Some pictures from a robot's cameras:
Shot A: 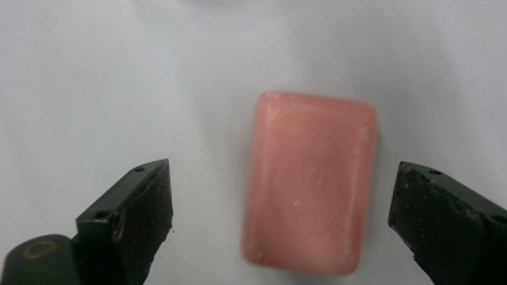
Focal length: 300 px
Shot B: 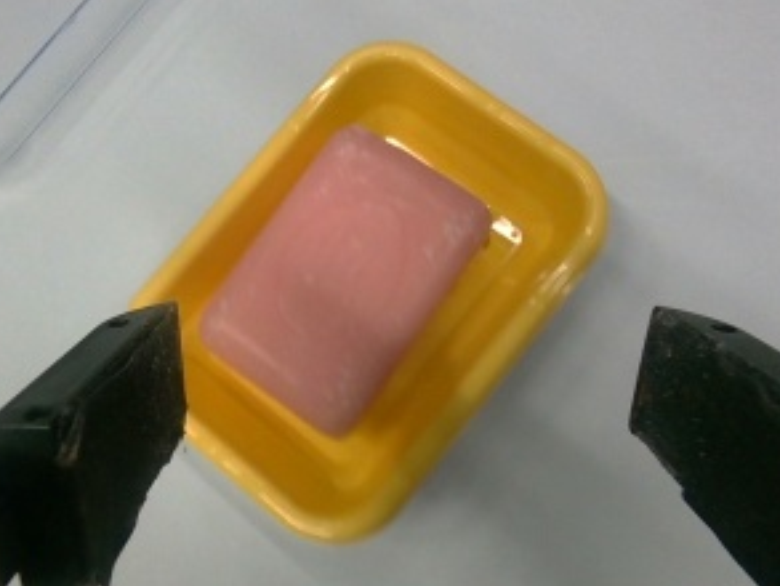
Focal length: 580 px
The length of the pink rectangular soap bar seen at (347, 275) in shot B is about 75 millimetres.
